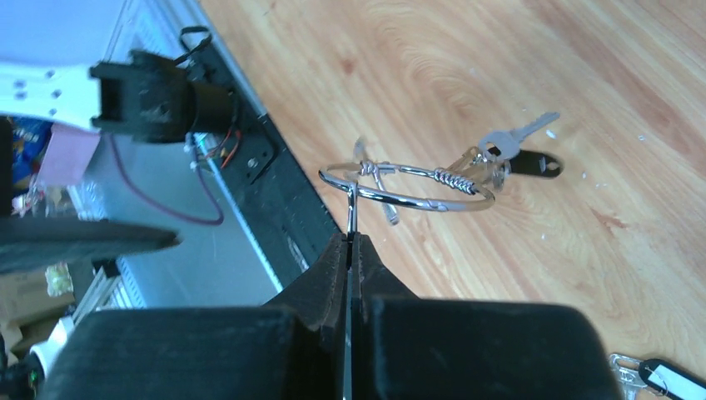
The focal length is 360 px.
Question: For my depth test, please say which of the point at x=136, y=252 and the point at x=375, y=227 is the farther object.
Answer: The point at x=375, y=227

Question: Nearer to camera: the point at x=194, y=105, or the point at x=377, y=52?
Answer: The point at x=377, y=52

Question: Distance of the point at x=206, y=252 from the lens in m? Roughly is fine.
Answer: Approximately 0.53 metres

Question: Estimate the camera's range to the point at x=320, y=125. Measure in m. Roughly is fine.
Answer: Approximately 0.39 metres

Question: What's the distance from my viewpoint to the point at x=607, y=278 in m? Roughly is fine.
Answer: Approximately 0.26 metres

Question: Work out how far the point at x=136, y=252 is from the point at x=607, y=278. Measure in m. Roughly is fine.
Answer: Approximately 0.30 metres

